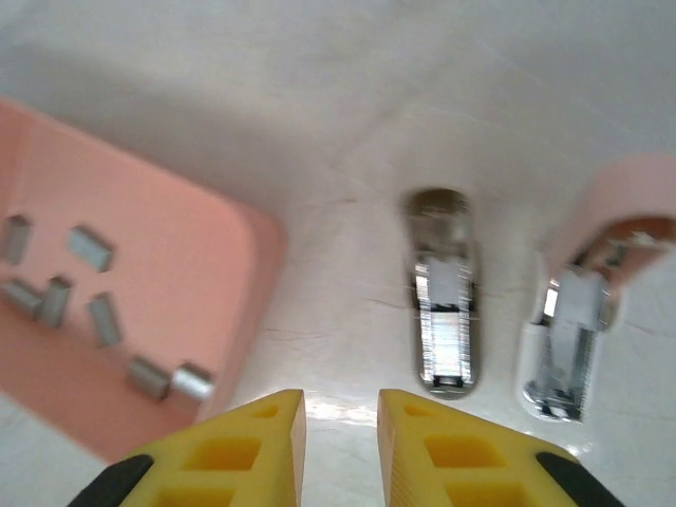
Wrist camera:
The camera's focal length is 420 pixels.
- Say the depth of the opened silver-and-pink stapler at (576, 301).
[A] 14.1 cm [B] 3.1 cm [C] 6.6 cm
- [A]
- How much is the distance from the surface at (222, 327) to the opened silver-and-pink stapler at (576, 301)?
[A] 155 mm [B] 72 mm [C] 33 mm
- [A]
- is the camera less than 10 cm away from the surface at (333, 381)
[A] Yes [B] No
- [B]
